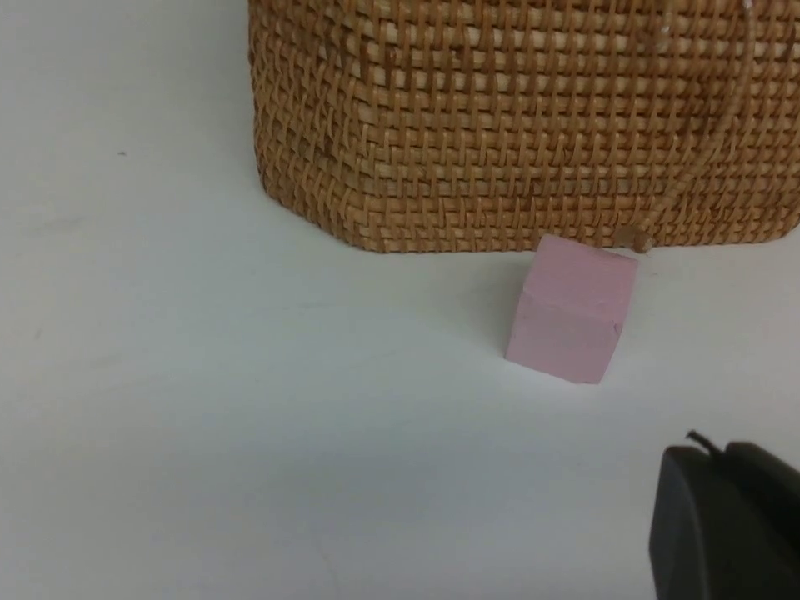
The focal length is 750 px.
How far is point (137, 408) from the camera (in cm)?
24.1
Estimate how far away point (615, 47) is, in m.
0.250
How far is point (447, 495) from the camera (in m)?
0.231
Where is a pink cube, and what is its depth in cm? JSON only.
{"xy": [580, 277], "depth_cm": 25.3}
